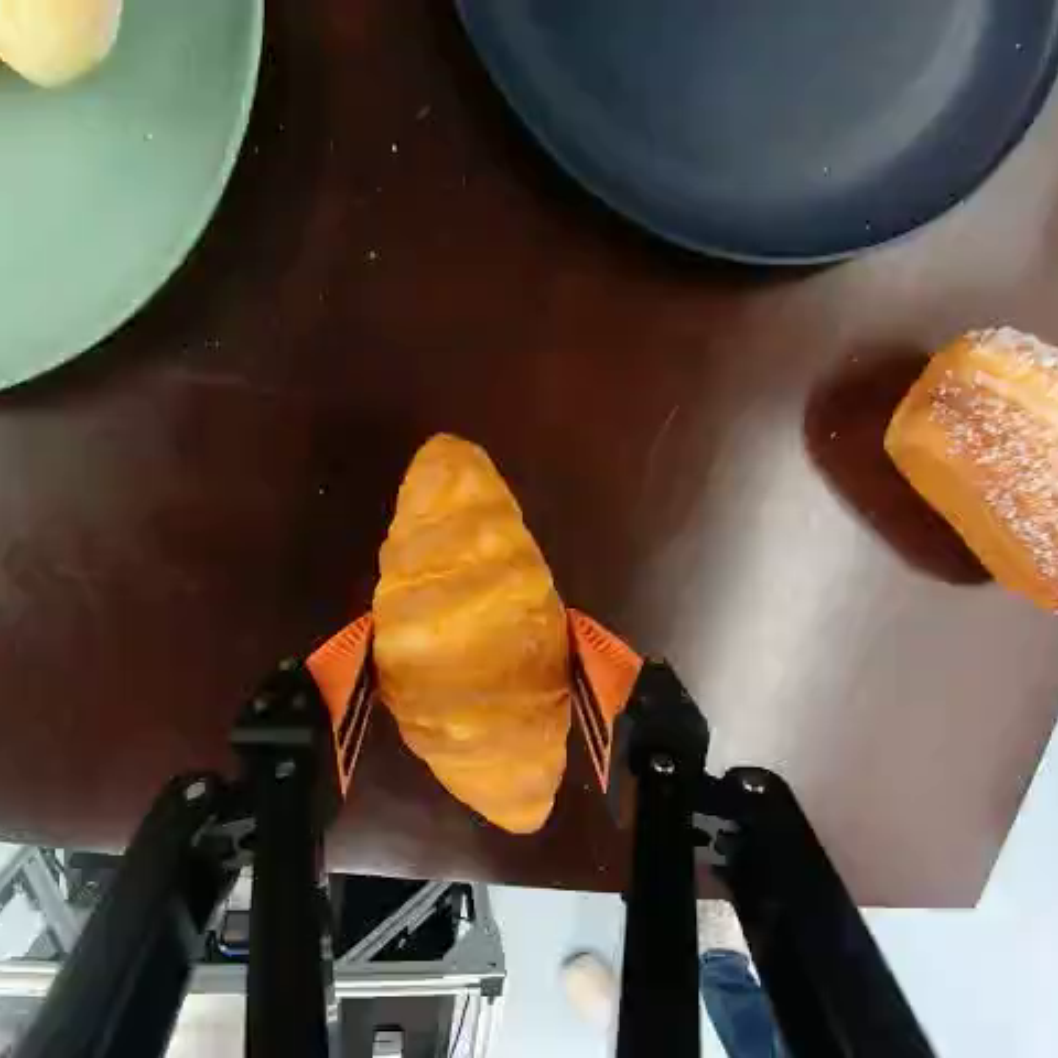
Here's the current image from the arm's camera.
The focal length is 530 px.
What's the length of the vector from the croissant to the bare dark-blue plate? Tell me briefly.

Approximately 22 centimeters.

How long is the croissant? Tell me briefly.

About 13 centimeters.

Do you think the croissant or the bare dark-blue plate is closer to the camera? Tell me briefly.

The closer one is the croissant.

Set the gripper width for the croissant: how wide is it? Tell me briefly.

The croissant: about 6 centimeters.

